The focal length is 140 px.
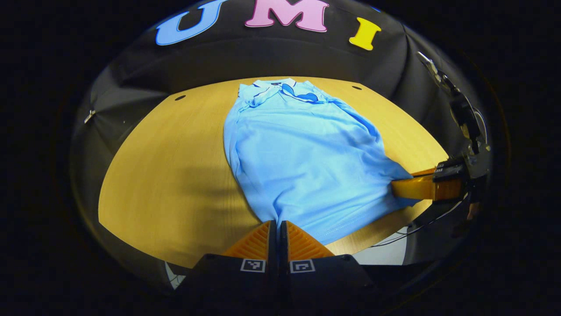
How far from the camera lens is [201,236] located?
124mm

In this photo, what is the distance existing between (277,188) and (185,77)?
2.353 ft

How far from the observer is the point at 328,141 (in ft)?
0.758

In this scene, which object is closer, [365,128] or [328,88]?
[365,128]

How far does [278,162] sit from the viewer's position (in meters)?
0.201

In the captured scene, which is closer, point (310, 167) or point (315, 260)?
point (315, 260)

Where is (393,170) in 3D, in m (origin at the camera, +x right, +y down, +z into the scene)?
(0.193, 0.019, 0.179)

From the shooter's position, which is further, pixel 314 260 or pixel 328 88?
pixel 328 88

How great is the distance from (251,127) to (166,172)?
187 millimetres

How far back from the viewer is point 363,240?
0.124 metres

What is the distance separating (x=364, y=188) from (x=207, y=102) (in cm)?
48.6

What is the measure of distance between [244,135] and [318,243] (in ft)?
0.715

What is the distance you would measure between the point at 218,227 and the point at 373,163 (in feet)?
0.819

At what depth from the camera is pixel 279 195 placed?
16.3 centimetres

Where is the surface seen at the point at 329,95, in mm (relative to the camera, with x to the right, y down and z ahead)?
(154, -226, 369)

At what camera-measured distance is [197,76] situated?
46.8 cm

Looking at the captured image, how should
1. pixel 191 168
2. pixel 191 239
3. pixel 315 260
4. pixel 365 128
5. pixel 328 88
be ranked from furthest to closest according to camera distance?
pixel 328 88 > pixel 365 128 > pixel 191 168 > pixel 191 239 > pixel 315 260

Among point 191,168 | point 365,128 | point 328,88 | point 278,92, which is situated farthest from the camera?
point 328,88

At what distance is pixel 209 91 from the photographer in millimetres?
454

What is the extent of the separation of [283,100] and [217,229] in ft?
1.189

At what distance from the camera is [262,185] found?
17.2 cm

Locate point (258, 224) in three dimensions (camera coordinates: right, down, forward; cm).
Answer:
(-2.4, 8.2, 14.3)

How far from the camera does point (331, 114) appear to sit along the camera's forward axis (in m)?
0.299
